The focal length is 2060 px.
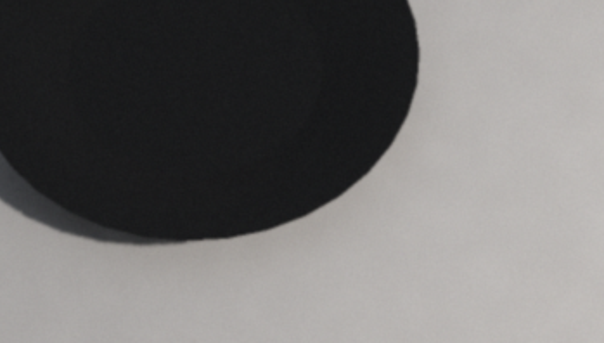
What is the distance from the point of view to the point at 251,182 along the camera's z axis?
1.055 metres

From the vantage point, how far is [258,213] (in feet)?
3.397

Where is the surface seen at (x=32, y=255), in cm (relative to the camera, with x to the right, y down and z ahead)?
(-13.7, 4.3, 104.0)

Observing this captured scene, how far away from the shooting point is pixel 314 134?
1.075 meters

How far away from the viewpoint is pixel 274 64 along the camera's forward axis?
1102 mm

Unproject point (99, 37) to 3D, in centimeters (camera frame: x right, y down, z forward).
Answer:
(-10.9, -7.3, 111.1)

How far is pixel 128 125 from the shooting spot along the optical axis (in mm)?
1079

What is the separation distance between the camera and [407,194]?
1.064 m

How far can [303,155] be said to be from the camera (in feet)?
3.495

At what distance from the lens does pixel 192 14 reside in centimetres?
112.0

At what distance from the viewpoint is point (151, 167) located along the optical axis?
1065 millimetres
